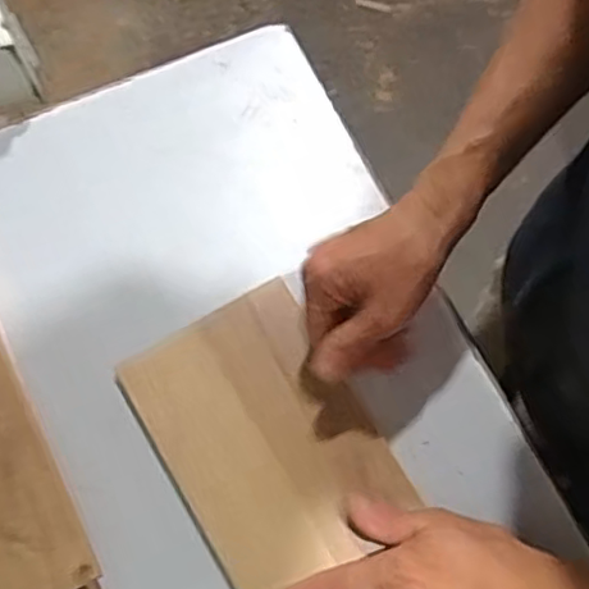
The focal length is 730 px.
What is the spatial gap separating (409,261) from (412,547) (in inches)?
6.91

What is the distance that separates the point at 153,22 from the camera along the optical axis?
5.769 feet

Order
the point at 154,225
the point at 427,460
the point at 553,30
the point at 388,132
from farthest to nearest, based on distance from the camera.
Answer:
1. the point at 388,132
2. the point at 154,225
3. the point at 427,460
4. the point at 553,30

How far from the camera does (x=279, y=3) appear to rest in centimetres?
178.6

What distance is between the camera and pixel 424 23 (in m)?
1.753

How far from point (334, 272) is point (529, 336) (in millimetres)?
161

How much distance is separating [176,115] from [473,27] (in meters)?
1.379

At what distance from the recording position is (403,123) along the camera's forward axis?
5.385ft

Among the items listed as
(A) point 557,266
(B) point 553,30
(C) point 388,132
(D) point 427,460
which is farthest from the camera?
(C) point 388,132

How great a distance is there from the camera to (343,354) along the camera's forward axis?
45.8 centimetres

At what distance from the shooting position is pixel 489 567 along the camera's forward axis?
0.420 meters

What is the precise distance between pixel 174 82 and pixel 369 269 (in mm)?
271

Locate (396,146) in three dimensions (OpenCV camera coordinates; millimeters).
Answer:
(235, -329, 1622)

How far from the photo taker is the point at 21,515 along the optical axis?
46.6 centimetres

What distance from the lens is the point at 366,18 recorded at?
175.1cm

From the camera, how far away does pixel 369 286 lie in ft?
1.412

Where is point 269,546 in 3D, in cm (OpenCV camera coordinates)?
(-1.3, 16.2, 47.3)

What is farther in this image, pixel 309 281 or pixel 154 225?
pixel 154 225

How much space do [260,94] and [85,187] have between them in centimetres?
15.5

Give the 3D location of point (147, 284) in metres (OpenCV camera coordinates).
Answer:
(-0.104, -0.007, 0.555)

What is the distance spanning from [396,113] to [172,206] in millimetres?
1173

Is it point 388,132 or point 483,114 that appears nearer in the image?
point 483,114

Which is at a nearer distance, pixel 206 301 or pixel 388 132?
pixel 206 301
